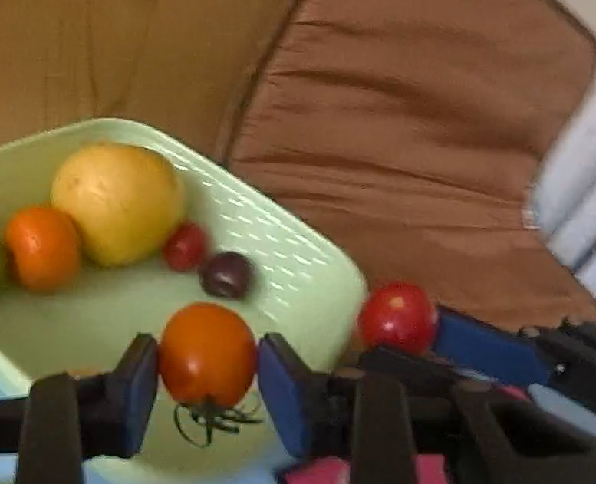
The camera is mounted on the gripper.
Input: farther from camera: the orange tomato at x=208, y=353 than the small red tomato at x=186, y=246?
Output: no
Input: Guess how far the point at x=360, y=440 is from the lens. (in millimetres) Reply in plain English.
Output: Looking through the camera, the point at x=360, y=440 is about 84 millimetres away.
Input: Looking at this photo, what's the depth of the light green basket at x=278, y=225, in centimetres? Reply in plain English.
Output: The light green basket at x=278, y=225 has a depth from the camera of 30.2 centimetres.
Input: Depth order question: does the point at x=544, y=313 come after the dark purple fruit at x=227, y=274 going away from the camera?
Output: yes
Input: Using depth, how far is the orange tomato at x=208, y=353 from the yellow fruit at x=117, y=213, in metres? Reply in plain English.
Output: As the crow flies, the orange tomato at x=208, y=353 to the yellow fruit at x=117, y=213 is 0.129 metres.
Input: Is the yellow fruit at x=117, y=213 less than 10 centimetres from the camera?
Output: no
